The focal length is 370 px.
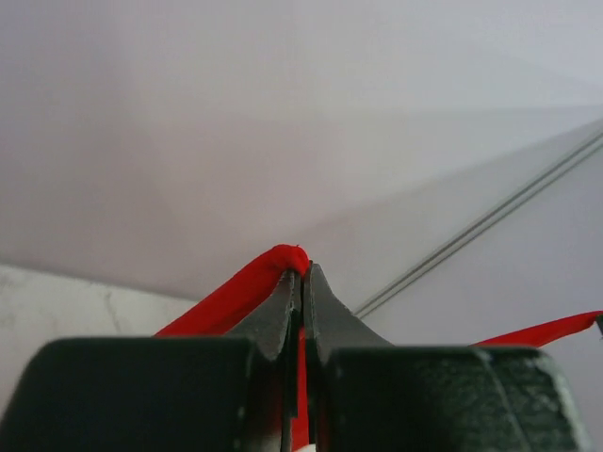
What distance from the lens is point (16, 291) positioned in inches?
23.42

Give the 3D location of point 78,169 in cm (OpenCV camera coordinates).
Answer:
(-32.7, -8.4, 52.4)

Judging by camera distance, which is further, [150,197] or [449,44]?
[150,197]

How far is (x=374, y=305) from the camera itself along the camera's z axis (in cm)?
106.5

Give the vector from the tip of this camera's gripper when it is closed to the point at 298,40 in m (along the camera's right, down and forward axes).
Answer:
(-0.009, -0.260, 0.327)

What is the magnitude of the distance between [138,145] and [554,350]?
2.853ft

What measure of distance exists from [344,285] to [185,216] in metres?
0.482

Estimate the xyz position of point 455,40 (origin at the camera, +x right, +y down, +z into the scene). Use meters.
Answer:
(0.218, -0.273, 0.536)

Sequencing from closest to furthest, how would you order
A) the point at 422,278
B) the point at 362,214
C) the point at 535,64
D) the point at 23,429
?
the point at 23,429 → the point at 535,64 → the point at 362,214 → the point at 422,278

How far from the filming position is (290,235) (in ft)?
2.499

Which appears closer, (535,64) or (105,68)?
(105,68)

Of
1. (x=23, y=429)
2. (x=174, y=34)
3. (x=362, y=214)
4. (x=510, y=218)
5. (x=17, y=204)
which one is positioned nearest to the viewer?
(x=23, y=429)

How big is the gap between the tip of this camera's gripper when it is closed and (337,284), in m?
0.823

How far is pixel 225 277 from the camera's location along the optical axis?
0.806m

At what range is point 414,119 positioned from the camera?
2.045 feet

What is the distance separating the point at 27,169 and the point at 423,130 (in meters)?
0.615

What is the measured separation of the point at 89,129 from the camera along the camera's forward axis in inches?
19.16

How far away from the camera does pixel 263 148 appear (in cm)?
58.5

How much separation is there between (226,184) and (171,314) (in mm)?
330

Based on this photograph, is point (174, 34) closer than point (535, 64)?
Yes

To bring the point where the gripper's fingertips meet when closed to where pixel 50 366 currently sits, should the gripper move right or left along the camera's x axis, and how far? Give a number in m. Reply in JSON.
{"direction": "left", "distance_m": 0.022}

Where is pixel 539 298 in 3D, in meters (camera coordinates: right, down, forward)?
(0.507, 0.154, 0.797)

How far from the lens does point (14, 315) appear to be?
0.570 metres

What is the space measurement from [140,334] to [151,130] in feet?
1.302

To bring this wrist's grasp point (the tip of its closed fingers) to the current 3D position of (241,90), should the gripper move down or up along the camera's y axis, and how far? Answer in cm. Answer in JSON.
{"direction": "up", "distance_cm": 20.6}

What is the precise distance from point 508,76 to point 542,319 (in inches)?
20.01

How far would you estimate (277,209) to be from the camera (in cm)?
69.4
